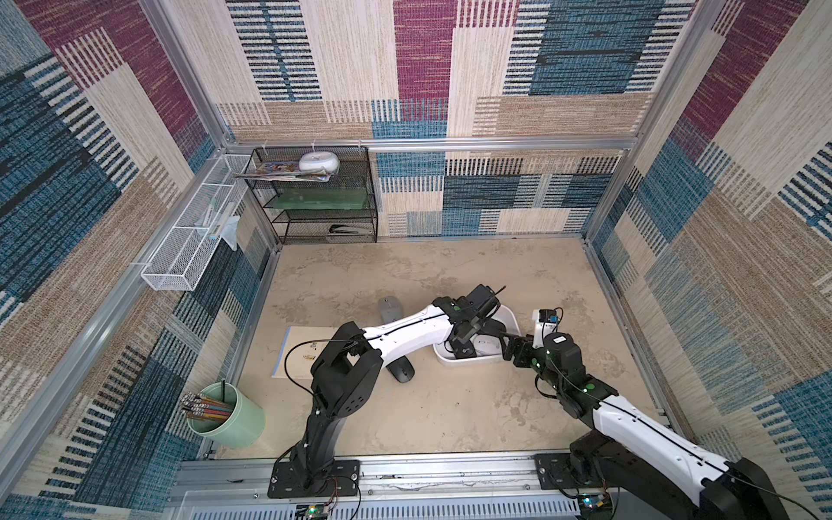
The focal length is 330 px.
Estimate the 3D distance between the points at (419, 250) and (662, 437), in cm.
85.4
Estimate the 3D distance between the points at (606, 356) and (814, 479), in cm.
41.2
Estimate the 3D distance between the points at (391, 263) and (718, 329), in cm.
89.3
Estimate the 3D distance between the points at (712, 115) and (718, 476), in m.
0.73
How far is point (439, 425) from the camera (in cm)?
82.5
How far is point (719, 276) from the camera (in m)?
0.73
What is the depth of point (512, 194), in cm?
113.3
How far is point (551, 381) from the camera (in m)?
0.69
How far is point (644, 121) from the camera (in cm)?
91.5
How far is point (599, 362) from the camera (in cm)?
92.1
